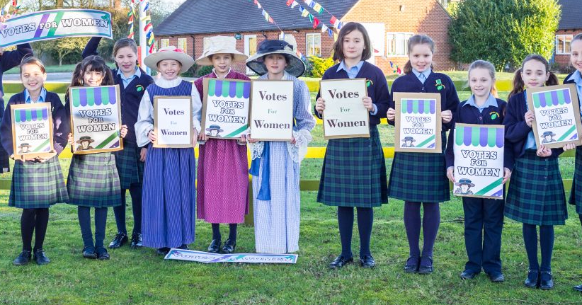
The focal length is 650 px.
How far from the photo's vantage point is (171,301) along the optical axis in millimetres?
4266

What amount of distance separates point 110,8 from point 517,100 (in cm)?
3617

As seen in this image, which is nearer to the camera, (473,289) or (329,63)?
(473,289)

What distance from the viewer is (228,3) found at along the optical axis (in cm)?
3620

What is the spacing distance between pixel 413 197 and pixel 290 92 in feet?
4.07

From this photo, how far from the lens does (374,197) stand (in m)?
4.89

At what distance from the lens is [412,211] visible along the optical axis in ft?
15.9

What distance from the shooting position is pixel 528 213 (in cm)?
438

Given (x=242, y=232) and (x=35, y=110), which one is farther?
(x=242, y=232)

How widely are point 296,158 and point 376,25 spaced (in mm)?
27293

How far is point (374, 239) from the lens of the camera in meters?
5.83

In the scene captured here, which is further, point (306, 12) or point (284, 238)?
point (306, 12)

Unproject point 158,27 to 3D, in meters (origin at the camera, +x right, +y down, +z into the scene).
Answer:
(-7.88, -7.44, 38.56)

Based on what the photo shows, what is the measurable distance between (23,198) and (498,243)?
3544 mm

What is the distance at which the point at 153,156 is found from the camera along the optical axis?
205 inches

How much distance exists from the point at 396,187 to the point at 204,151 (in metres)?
1.60

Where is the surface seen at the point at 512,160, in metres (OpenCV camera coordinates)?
(1.56, 0.05, 4.56)

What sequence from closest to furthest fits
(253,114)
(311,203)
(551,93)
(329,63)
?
1. (551,93)
2. (253,114)
3. (311,203)
4. (329,63)

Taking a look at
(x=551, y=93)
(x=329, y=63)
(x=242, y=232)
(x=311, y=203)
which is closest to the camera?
(x=551, y=93)

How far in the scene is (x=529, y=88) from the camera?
437cm

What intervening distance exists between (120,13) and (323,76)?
35063 millimetres

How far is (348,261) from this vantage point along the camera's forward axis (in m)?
5.08

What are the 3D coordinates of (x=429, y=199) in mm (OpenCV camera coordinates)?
(1009, 340, 4714)
